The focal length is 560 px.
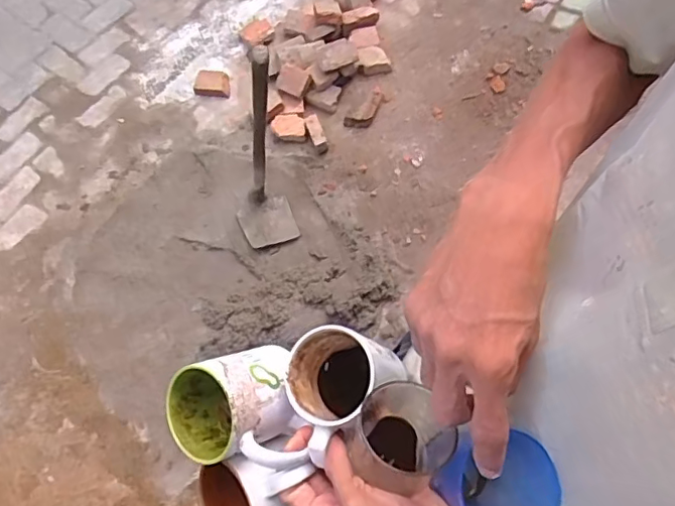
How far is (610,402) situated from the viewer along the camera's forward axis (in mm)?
298

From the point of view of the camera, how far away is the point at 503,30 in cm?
215.6

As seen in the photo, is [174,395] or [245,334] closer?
[174,395]

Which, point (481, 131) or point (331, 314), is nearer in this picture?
point (331, 314)

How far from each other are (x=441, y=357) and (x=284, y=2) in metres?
2.197

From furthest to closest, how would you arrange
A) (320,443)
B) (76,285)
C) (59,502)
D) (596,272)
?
1. (76,285)
2. (59,502)
3. (320,443)
4. (596,272)

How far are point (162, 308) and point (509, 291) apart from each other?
5.143 feet

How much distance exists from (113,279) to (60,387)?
35.1 centimetres

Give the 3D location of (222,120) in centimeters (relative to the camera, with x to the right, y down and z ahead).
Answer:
(-41.6, -47.8, 203.5)

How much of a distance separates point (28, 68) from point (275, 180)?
1075 millimetres

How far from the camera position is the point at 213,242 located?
1.832 m

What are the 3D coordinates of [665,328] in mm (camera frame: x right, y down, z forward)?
(152, 35, 262)

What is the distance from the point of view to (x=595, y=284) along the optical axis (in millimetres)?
338

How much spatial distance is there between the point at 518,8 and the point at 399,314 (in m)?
1.321

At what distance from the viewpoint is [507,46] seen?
83.42 inches

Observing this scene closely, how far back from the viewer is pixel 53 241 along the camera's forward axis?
184.6 cm

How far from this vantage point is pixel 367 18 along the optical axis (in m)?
2.141

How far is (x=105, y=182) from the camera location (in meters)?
1.937

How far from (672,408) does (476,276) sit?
0.408 ft

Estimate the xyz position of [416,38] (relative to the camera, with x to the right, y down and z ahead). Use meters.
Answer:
(0.303, -0.820, 2.160)

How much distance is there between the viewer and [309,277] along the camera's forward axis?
1.720 m

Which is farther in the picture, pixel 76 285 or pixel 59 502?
pixel 76 285

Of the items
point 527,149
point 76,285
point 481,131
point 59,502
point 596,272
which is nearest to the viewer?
point 596,272
